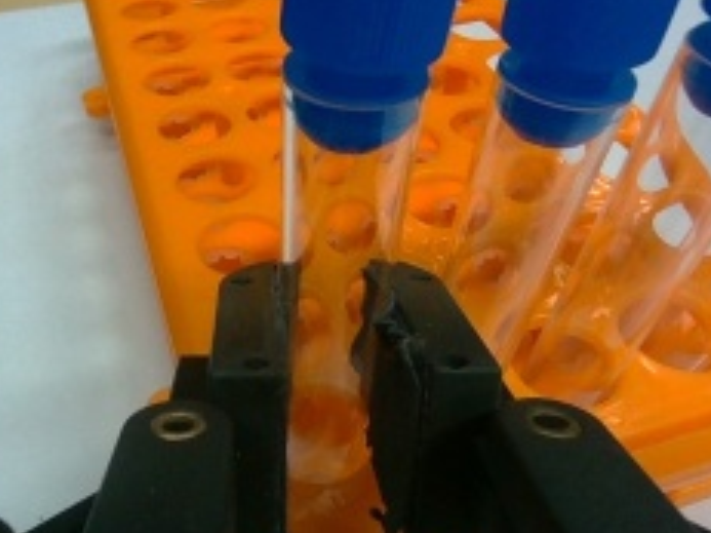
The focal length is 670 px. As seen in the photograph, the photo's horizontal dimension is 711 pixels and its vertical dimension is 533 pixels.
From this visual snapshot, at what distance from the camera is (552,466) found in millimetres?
66

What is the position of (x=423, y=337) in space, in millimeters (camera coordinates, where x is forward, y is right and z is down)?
(79, 7, 8)

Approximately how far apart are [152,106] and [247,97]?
2.5 centimetres

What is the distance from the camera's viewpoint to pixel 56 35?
292 mm

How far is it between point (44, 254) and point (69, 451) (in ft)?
0.235

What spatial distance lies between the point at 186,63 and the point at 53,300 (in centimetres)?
7.8

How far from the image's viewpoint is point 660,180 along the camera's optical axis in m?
0.093

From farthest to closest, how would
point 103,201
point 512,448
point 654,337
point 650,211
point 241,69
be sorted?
point 103,201
point 241,69
point 654,337
point 650,211
point 512,448

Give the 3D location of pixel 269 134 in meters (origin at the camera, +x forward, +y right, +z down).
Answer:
(0.164, -0.021, -0.032)

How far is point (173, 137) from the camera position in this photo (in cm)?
16.8

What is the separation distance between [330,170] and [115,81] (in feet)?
0.447

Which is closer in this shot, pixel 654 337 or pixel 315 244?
pixel 315 244

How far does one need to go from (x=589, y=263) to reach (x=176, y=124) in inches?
4.28

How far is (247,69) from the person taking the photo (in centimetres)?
18.8

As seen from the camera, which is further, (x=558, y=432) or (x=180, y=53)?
(x=180, y=53)

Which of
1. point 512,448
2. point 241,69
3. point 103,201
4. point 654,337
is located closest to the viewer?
point 512,448

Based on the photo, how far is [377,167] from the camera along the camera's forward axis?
0.211ft

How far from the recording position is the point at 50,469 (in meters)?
0.148

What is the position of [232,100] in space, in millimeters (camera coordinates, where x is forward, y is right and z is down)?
(173, -32, -43)

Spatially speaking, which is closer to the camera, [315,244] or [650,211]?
[315,244]

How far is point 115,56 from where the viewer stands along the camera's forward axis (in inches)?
7.32

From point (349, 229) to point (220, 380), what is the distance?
0.022 metres

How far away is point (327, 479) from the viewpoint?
90 millimetres
